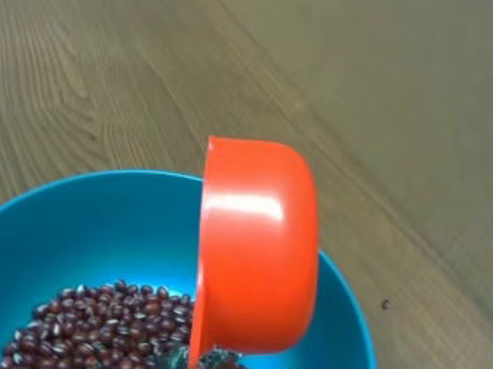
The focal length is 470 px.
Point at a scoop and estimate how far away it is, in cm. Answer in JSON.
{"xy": [257, 226], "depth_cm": 11.0}
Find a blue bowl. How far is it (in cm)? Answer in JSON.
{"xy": [101, 229], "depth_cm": 23.7}
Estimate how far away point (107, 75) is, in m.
0.501
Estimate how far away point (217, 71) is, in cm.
56.2
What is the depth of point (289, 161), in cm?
12.1
